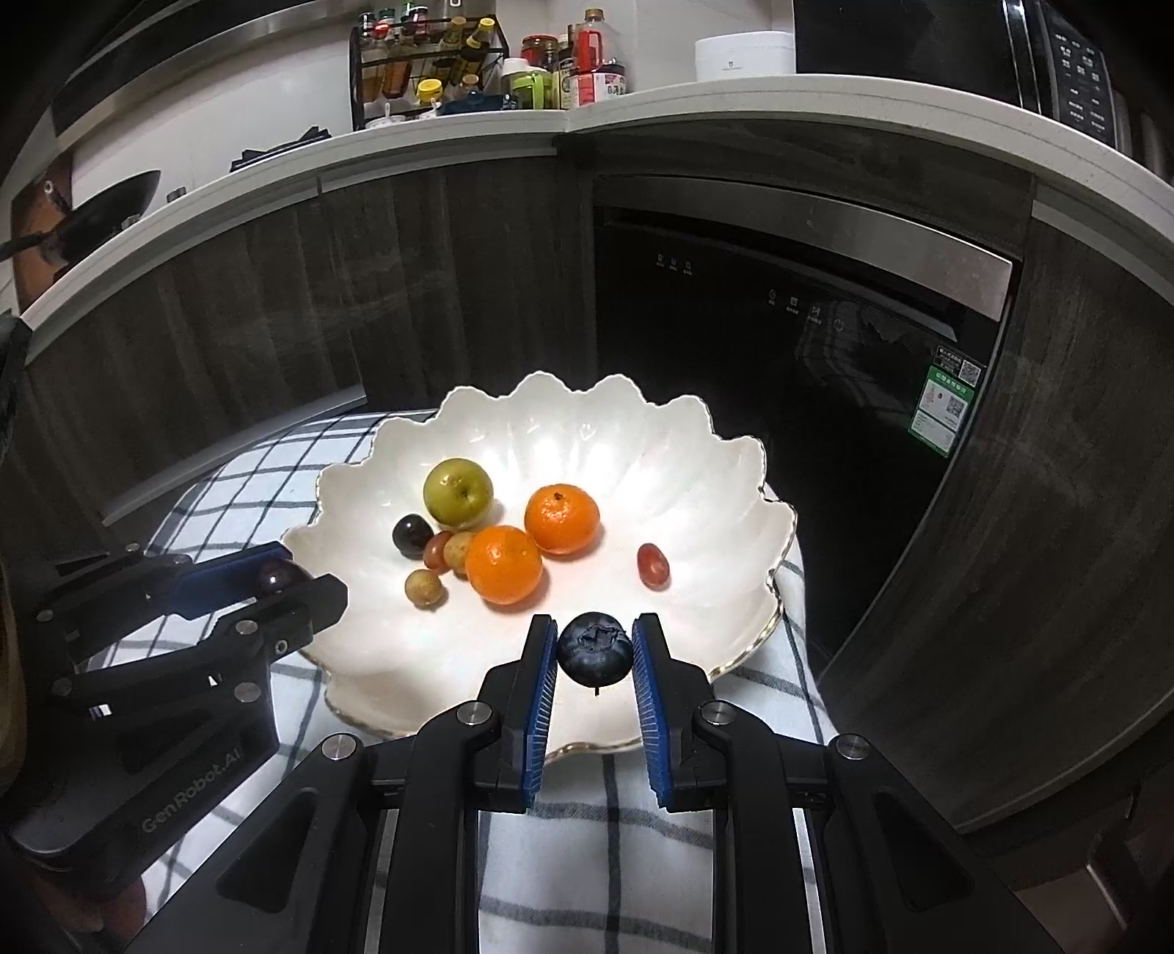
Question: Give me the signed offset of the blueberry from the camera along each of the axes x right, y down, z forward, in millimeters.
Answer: (0, 38, 114)

